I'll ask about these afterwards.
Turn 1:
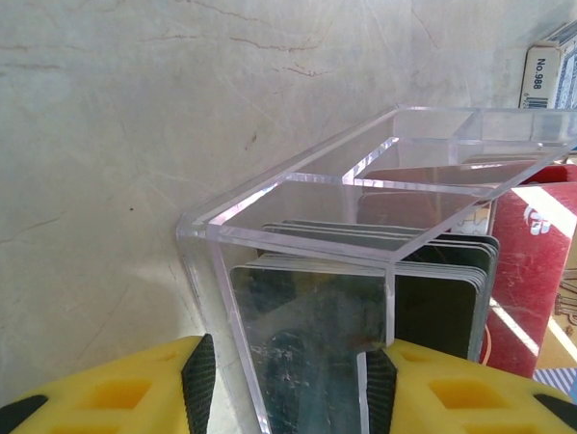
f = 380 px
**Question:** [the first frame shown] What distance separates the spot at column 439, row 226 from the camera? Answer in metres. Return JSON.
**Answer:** {"answer_m": 0.086}

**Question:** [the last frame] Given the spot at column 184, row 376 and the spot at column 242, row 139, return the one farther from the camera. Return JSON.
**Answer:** {"answer": "spot at column 242, row 139"}

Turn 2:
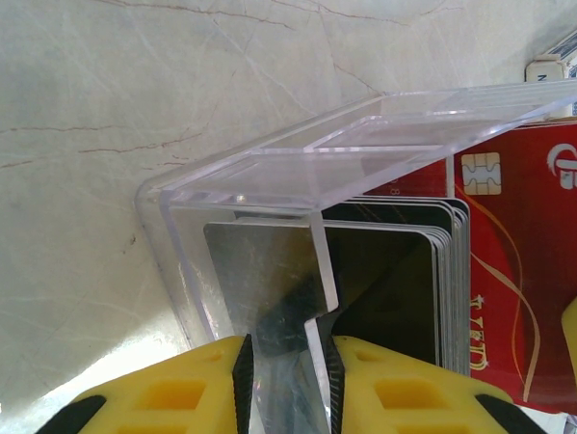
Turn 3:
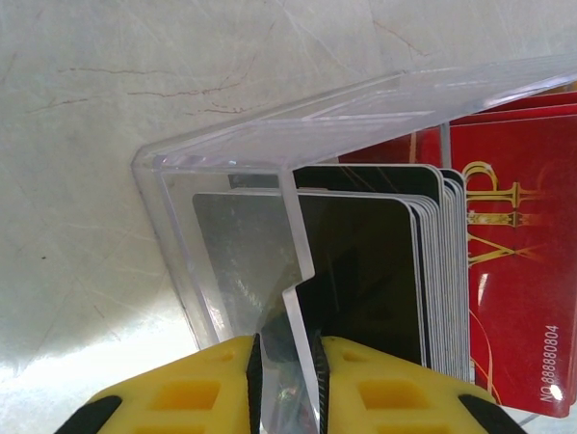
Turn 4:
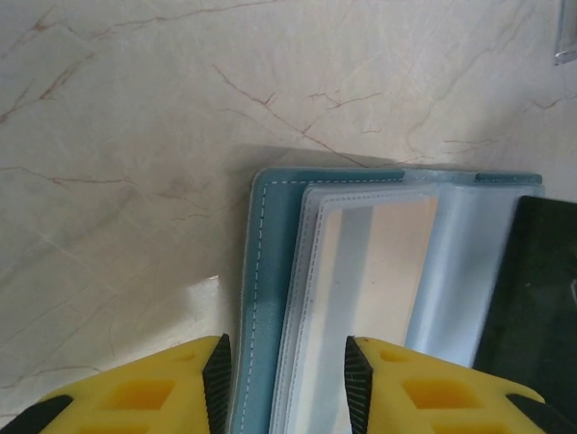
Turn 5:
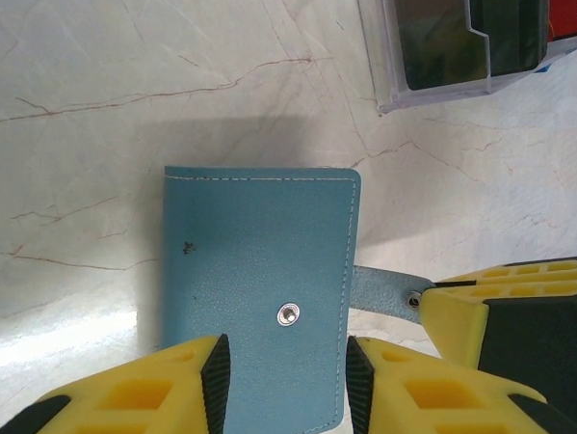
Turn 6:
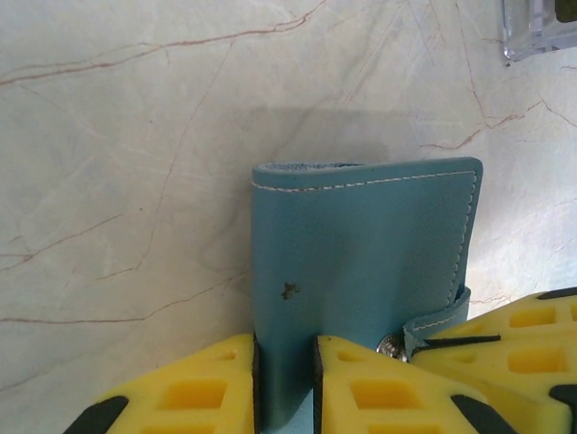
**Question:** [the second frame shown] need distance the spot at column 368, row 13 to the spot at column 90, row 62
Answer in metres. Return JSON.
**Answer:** {"answer_m": 0.090}

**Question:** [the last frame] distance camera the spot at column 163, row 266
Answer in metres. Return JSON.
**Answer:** {"answer_m": 0.081}

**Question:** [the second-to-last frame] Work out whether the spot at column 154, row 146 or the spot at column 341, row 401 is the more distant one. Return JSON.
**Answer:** {"answer": "spot at column 341, row 401"}

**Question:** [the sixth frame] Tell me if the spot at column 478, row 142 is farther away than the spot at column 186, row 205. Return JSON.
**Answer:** {"answer": true}

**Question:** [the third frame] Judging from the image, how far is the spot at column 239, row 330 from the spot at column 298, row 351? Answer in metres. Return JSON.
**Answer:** {"answer_m": 0.026}

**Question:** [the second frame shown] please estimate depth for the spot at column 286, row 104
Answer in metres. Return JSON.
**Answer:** {"answer_m": 0.112}

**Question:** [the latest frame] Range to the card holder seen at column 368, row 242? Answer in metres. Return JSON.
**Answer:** {"answer_m": 0.088}

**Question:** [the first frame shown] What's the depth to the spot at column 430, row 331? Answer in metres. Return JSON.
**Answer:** {"answer_m": 0.086}

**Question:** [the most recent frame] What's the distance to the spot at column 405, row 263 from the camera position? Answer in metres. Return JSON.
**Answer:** {"answer_m": 0.097}

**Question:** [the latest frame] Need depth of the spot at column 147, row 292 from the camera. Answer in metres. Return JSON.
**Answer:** {"answer_m": 0.080}

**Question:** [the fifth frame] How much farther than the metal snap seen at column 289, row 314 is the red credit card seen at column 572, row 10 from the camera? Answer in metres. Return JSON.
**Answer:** {"answer_m": 0.033}

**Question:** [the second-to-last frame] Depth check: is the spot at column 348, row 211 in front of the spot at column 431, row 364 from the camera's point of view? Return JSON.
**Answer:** {"answer": false}

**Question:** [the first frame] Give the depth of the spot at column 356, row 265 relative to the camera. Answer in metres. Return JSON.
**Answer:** {"answer_m": 0.081}

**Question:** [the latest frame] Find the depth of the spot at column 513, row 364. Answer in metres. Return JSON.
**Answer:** {"answer_m": 0.081}

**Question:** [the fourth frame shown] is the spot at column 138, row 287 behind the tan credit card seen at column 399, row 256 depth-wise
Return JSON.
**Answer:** {"answer": false}

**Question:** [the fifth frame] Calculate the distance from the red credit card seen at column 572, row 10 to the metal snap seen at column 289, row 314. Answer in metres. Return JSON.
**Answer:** {"answer_m": 0.183}

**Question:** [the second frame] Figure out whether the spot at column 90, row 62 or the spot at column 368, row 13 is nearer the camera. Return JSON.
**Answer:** {"answer": "spot at column 90, row 62"}

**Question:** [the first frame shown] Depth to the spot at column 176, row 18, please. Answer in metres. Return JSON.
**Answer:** {"answer_m": 0.074}

